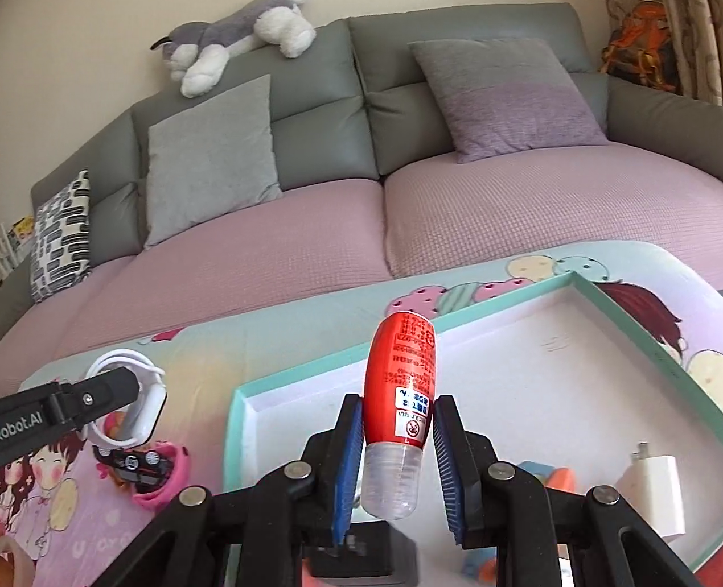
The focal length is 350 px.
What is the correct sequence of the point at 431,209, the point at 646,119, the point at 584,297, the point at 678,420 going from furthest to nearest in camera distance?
the point at 646,119, the point at 431,209, the point at 584,297, the point at 678,420

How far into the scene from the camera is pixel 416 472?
0.103 metres

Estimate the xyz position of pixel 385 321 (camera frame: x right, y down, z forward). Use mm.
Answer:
(9, 11, 134)

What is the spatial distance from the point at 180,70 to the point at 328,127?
64.7 cm

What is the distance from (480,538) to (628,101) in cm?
114.5

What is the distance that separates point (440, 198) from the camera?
546 millimetres

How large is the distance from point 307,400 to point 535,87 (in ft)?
2.726

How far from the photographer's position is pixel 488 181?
1.816ft

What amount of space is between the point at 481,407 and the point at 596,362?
9.4 cm

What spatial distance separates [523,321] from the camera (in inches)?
10.22

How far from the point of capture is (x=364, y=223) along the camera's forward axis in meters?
0.592

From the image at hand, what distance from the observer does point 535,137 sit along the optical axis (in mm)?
663

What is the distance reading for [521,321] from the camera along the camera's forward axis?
26.0 centimetres

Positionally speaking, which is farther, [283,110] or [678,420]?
[283,110]

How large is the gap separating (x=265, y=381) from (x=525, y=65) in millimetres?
894

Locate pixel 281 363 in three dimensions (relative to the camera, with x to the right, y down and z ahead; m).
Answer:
(-0.073, 0.063, 0.306)

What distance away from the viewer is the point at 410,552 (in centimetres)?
13.6

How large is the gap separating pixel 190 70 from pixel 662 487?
3.969ft

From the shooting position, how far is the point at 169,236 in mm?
792

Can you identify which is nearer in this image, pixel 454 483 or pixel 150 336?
pixel 454 483

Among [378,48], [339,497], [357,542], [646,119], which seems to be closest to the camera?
[339,497]

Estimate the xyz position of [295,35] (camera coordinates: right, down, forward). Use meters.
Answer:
(-0.202, -0.719, 0.769)

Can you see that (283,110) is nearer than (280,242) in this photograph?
No
